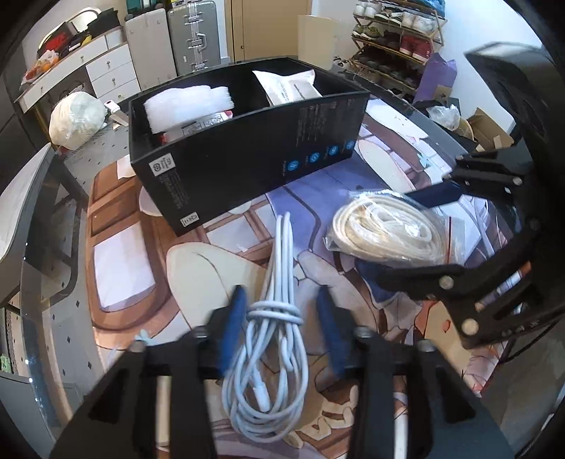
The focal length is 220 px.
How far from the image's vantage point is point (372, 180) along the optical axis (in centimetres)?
18.2

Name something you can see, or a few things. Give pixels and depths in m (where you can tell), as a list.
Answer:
- white cable (275, 312)
- black box (247, 155): 0.127 m

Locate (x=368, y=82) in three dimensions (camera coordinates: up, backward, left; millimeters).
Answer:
(322, -346, -184)

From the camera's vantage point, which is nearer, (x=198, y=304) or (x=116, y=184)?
(x=198, y=304)

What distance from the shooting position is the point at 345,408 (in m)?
0.092

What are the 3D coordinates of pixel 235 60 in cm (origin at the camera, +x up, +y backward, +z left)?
(173.4, -160.9, 46.0)

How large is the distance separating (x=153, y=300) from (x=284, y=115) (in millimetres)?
144

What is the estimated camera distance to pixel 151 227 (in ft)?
0.491

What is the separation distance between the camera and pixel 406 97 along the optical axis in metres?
1.105

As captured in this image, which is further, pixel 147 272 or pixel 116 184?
pixel 116 184

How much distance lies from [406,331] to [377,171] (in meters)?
0.146

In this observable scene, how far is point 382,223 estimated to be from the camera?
133 millimetres

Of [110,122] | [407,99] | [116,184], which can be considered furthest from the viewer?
[407,99]

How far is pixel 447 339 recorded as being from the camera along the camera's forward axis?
0.110 meters

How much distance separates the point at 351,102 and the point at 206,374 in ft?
0.602

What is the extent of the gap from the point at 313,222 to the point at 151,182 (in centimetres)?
11.0

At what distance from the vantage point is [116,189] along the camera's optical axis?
6.74 inches

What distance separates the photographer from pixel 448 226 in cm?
14.5
